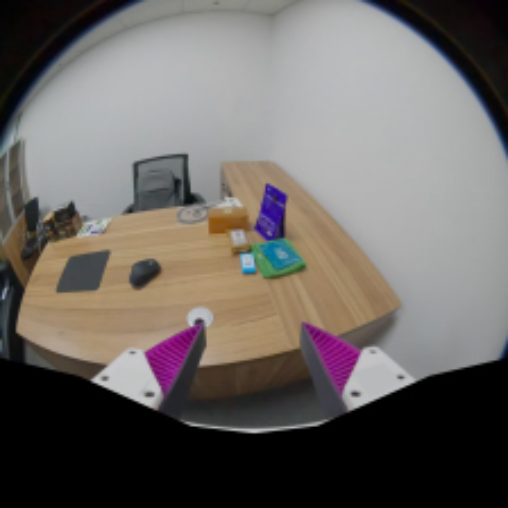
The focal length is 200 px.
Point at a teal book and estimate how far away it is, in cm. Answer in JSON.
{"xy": [282, 261], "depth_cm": 63.0}
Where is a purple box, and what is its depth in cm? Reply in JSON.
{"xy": [273, 212], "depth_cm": 70.5}
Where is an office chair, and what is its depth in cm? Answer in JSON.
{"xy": [159, 180], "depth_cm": 114.9}
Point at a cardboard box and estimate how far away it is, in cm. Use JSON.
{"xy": [225, 221], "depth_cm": 73.9}
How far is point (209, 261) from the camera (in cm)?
64.9
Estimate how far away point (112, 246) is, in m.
0.662
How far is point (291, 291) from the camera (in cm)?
58.4
